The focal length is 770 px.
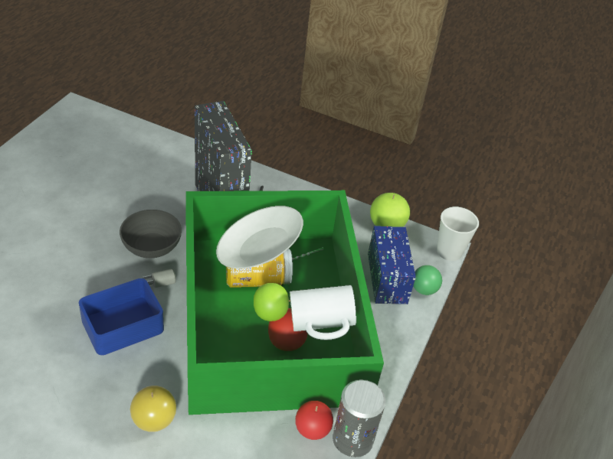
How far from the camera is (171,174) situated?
1.637 m

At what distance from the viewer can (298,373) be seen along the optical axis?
3.887ft

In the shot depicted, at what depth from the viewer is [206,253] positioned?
1.480m

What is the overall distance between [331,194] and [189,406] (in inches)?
18.98

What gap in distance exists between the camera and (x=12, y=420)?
1195 mm

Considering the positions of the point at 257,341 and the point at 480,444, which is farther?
the point at 480,444

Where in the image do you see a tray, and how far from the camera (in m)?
(121,316), 1.354 m

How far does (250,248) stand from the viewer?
54.41 inches

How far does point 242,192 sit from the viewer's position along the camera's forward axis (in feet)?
4.724

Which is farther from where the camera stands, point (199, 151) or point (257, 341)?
point (199, 151)

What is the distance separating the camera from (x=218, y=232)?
1493 mm

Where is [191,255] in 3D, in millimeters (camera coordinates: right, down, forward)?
(-196, 45, 1313)

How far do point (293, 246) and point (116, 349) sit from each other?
1.316ft

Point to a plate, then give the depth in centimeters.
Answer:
[259, 237], 139.9 centimeters

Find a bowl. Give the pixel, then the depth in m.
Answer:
(150, 233), 1.502 m

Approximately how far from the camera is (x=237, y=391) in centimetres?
119.9

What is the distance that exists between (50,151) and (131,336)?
0.555 meters

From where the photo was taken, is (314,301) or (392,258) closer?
(314,301)

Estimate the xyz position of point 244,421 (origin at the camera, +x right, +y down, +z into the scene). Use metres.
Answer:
(-0.098, 0.306, 1.232)

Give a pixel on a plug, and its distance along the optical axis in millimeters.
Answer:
(162, 278), 1398 millimeters

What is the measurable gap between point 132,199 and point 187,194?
0.202m
